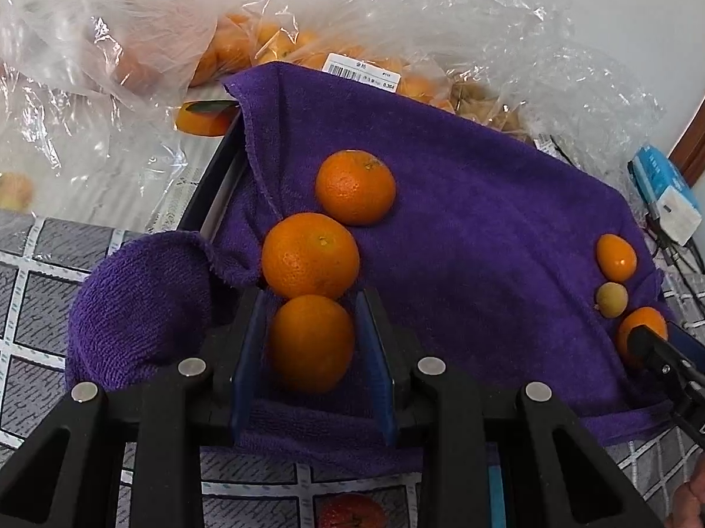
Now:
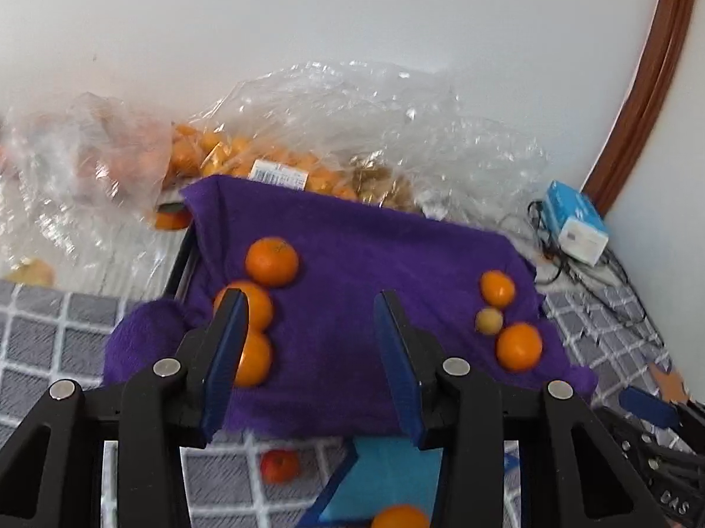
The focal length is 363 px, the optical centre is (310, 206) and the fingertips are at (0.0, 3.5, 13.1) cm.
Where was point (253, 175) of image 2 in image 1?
[328, 68]
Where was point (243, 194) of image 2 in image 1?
[314, 90]
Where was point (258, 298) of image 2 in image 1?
[337, 240]
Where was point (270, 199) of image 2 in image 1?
[352, 100]
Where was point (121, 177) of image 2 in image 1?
[141, 61]
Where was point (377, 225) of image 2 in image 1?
[487, 154]
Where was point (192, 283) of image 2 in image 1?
[230, 210]
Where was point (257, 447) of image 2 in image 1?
[316, 488]
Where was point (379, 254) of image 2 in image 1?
[489, 193]
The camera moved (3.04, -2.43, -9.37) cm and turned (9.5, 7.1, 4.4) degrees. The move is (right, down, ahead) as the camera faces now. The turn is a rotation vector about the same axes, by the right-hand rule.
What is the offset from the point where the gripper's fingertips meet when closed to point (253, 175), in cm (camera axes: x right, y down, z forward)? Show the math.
In image 1: (328, 68)
Lens distortion: too large to triangulate
Depth ≈ 35.8 cm
Right of the camera = (x - centre x) · depth / focal length = (253 - 310) · 35.8 / 363 = -5.6 cm
Down from the camera = (y - centre y) · depth / focal length = (175 - 206) · 35.8 / 363 = -3.1 cm
Offset = (right, down, depth) - fingertips = (-5.6, -3.1, 35.8) - (0.0, 3.5, 13.1) = (-5.6, -6.6, 22.7) cm
Would closing now pinch that exact spot? no
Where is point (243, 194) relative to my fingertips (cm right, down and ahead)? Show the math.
In image 1: (314, 90)
Lens distortion: too large to triangulate
Depth ≈ 32.7 cm
Right of the camera = (x - centre x) · depth / focal length = (243 - 310) · 32.7 / 363 = -6.0 cm
Down from the camera = (y - centre y) · depth / focal length = (194 - 206) · 32.7 / 363 = -1.1 cm
Offset = (right, down, depth) - fingertips = (-6.0, -1.1, 32.7) - (0.0, 3.5, 13.1) = (-6.0, -4.6, 19.6) cm
Would closing now pinch that exact spot? no
